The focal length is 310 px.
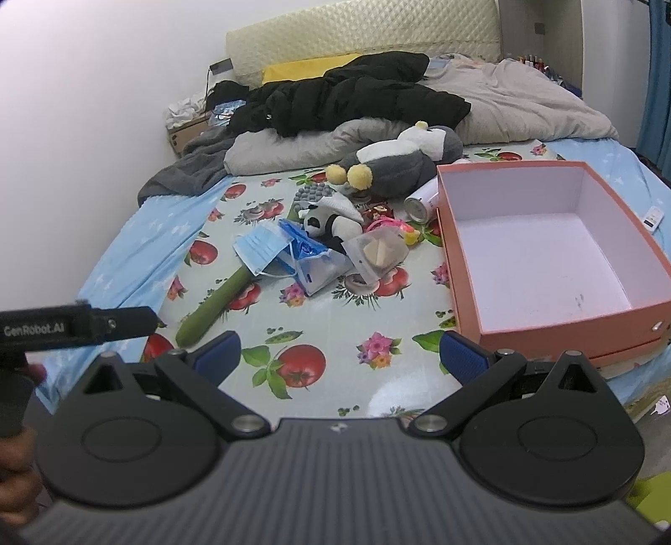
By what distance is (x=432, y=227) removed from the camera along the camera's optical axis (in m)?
0.57

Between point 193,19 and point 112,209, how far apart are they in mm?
1469

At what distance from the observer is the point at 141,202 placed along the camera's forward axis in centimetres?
103.6

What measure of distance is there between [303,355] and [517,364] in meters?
0.36

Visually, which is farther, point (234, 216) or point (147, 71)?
point (147, 71)

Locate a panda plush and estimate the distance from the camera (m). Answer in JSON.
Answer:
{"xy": [325, 224], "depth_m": 0.542}

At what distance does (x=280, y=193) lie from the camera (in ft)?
2.49

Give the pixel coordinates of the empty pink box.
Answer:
(469, 268)

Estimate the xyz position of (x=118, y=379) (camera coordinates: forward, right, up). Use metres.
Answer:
(0.069, -0.064, -0.034)

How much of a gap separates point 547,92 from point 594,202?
0.76 metres

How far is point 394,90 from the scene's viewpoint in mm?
718

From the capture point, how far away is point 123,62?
47.26 inches

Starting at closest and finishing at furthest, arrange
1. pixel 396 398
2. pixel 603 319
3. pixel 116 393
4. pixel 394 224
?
pixel 116 393 < pixel 603 319 < pixel 396 398 < pixel 394 224

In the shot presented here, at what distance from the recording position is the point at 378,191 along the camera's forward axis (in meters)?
0.60

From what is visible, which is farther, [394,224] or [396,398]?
[394,224]

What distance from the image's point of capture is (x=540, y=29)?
1.36 metres

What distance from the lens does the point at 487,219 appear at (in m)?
0.54

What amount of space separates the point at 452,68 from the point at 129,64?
1760 millimetres

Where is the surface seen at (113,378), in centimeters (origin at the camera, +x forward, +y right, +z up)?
(7.2, -6.9, -3.6)
